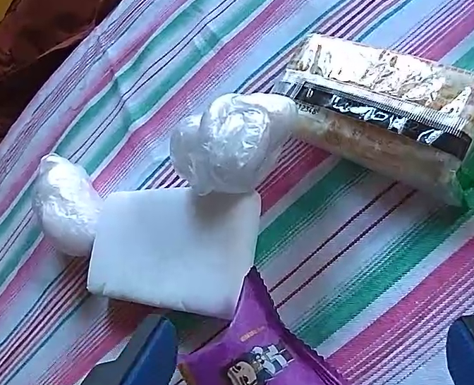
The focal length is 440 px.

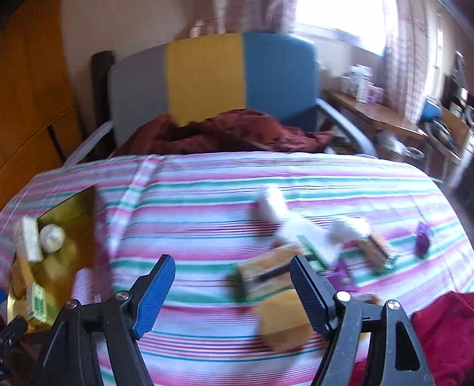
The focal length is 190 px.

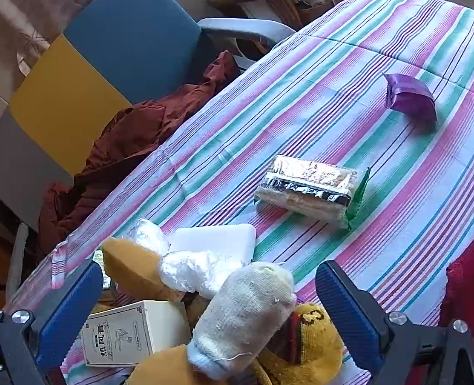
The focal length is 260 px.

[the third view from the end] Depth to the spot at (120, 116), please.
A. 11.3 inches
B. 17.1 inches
A

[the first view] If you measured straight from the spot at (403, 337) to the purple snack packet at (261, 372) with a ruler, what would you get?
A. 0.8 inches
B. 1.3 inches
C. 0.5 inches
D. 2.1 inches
D

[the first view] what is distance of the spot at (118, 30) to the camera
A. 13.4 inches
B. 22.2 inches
A

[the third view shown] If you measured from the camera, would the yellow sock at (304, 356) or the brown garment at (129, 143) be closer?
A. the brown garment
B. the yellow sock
B

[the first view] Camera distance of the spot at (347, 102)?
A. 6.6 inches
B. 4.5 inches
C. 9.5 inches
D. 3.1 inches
A

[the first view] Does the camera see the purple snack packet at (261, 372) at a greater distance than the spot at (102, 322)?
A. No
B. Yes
A

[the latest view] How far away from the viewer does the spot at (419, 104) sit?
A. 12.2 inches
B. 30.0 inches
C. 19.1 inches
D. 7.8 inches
D

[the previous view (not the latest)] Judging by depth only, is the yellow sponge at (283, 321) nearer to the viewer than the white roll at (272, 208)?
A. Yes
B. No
A

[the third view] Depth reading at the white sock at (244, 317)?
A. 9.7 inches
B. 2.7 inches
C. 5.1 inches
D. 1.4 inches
C

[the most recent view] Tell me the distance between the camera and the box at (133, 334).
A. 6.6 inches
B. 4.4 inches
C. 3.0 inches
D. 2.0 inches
A

